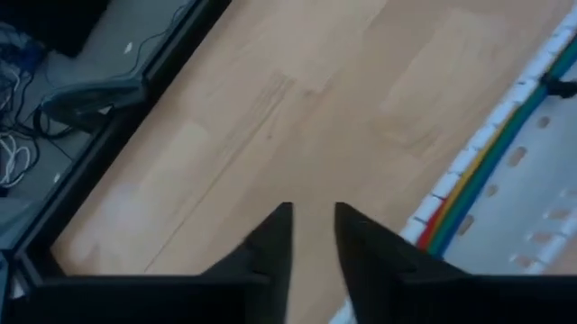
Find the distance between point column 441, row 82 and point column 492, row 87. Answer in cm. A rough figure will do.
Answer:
The distance is about 3 centimeters.
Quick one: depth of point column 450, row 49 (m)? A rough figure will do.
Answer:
0.19 meters from the camera.
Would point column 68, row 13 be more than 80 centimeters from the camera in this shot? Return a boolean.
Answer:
true
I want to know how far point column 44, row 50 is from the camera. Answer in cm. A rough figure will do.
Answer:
147 centimeters from the camera.
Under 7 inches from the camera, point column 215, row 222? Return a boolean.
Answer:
false
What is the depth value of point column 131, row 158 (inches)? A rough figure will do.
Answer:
That's 10 inches.
